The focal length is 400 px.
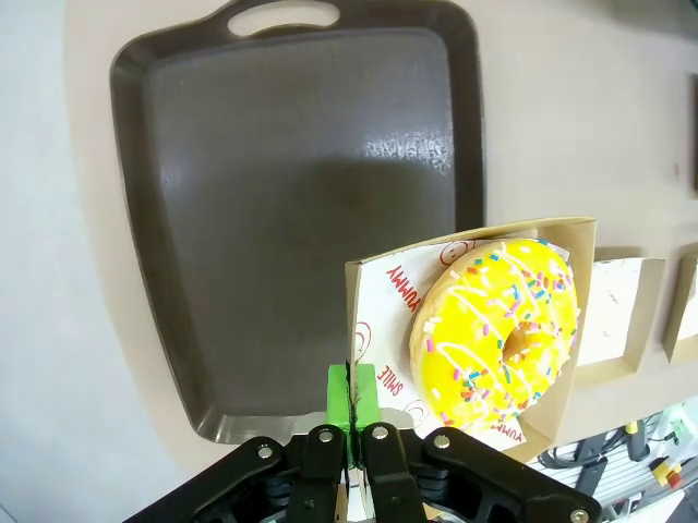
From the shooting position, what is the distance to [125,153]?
10.75 inches

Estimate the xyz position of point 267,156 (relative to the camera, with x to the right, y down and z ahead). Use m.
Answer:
(-0.064, -0.088, 0.300)

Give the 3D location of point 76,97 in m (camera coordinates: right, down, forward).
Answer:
(-0.244, -0.153, 0.272)

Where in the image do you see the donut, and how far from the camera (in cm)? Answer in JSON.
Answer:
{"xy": [497, 326], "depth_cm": 14.9}

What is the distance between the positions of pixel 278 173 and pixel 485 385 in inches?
8.91

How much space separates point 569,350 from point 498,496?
131mm

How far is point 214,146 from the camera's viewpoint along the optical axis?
11.60 inches

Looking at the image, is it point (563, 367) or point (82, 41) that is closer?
point (563, 367)

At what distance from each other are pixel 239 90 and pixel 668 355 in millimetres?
559

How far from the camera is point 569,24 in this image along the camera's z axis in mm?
265

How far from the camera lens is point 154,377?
1.219ft

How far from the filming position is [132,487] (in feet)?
1.456

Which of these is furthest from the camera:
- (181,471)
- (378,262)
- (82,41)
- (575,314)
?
(181,471)

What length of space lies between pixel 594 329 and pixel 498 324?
30.9 cm

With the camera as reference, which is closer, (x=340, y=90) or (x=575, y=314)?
(x=575, y=314)

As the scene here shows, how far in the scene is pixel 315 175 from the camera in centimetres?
30.6

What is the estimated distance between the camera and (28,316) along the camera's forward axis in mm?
346

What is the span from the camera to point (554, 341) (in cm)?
16.1
